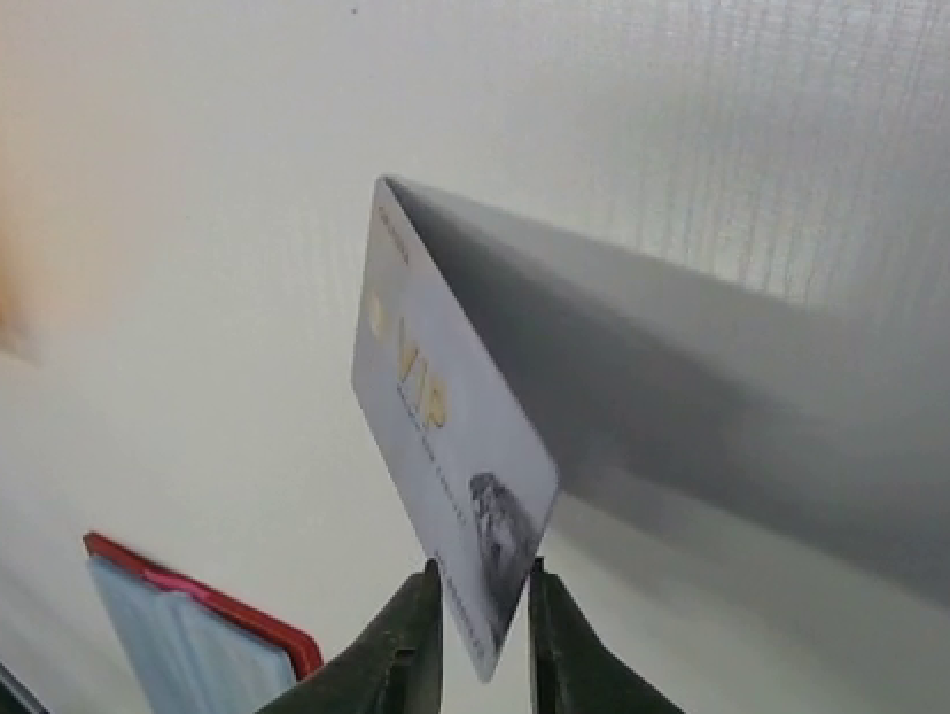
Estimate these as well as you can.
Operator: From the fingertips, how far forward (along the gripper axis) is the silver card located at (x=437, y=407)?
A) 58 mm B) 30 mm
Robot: B)
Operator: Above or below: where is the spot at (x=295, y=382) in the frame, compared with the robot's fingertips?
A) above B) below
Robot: A)
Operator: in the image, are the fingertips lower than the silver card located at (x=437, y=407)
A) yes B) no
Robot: A)
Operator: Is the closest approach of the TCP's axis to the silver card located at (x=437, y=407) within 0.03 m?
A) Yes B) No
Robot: A)
